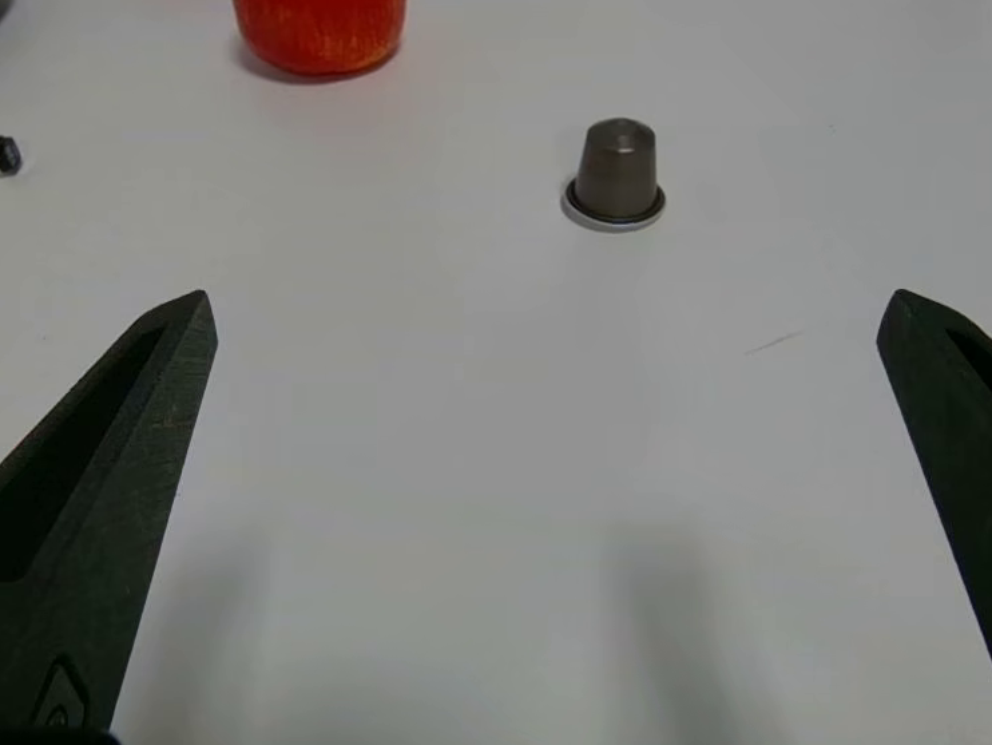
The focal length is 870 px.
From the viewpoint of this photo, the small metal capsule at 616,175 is 28 cm away.
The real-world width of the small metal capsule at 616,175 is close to 3 cm.
